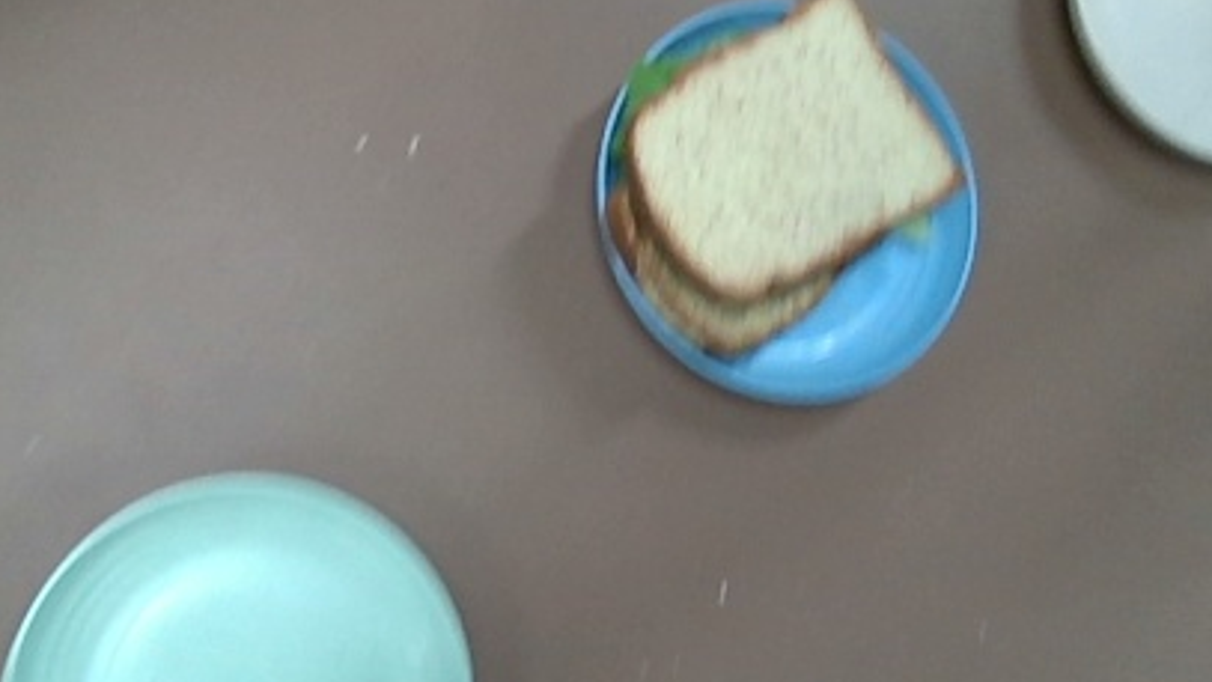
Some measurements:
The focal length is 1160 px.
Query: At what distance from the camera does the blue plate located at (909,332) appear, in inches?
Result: It's about 22.7 inches away.
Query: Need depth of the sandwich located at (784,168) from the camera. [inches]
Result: 20.8 inches or so.
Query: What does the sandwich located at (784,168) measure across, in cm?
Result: 15.1 centimetres
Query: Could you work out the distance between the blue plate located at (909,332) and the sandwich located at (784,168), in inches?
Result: Just about 4.6 inches.
